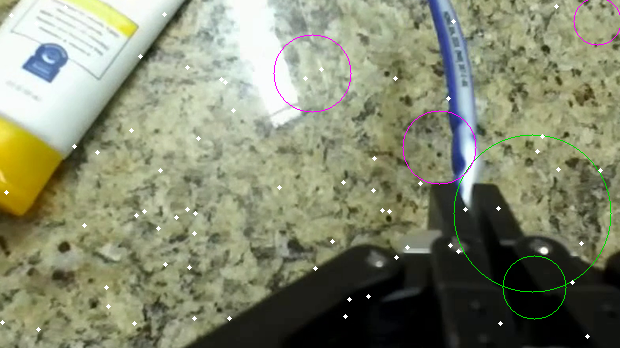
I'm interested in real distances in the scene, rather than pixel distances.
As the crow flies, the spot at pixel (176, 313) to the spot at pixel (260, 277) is 36 millimeters.
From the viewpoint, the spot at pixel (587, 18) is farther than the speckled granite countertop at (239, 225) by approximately 64 millimeters.
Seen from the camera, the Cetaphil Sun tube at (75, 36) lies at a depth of 230 millimeters.
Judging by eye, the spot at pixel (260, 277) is 253 millimeters from the camera.
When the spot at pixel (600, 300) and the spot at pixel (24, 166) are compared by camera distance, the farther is the spot at pixel (24, 166).
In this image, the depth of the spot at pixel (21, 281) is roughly 234 millimeters.
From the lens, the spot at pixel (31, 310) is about 233 millimeters away.
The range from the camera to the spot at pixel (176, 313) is 243 millimeters.
